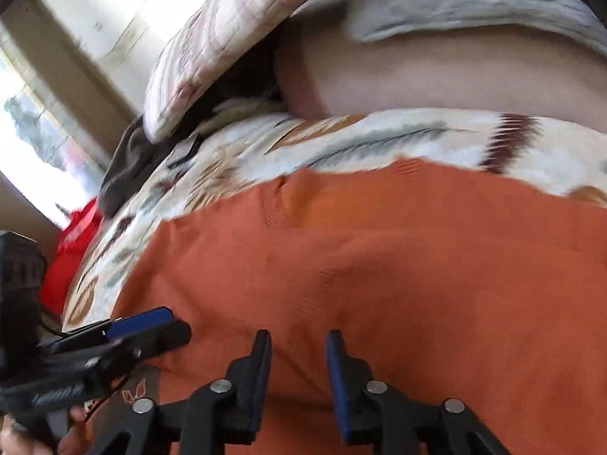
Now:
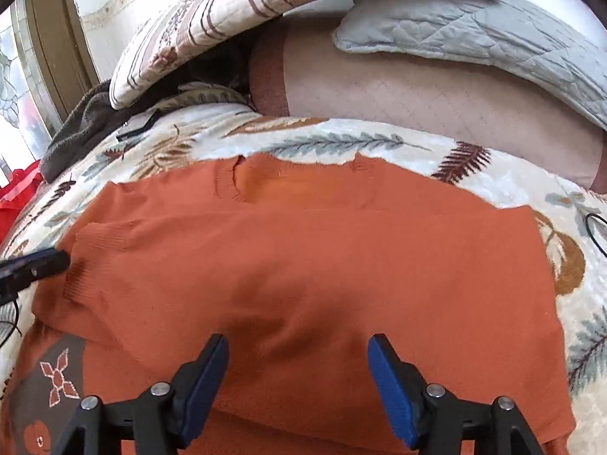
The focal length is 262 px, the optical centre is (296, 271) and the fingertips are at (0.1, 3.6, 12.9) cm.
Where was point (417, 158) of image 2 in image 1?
[463, 144]
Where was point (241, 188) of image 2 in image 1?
[287, 211]
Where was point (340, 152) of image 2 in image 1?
[383, 151]
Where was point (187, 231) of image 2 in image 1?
[239, 263]
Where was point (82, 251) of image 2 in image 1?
[149, 288]
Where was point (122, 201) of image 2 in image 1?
[178, 238]
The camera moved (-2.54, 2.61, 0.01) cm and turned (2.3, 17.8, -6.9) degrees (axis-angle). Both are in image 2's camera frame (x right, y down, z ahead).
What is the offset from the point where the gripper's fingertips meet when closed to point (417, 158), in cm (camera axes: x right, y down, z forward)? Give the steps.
In image 1: (463, 144)
Lens distortion: too large to triangulate
Depth ≈ 26.3 cm
Right of the camera ≈ 14.2 cm
Down from the camera ≈ -13.3 cm
From the fingertips = (right, down, depth) − fingertips = (14.2, -13.3, 26.3) − (0.1, 3.6, 12.9) = (14.1, -16.9, 13.4) cm
Between the fingers? no
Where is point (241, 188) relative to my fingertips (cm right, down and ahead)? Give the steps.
In image 1: (287, 211)
Lens distortion: too large to triangulate
Depth ≈ 23.8 cm
Right of the camera ≈ -5.3 cm
Down from the camera ≈ -7.9 cm
From the fingertips = (right, down, depth) − fingertips = (-5.3, -7.9, 23.8) − (0.1, 3.6, 12.9) = (-5.4, -11.5, 10.9) cm
Between the fingers? no
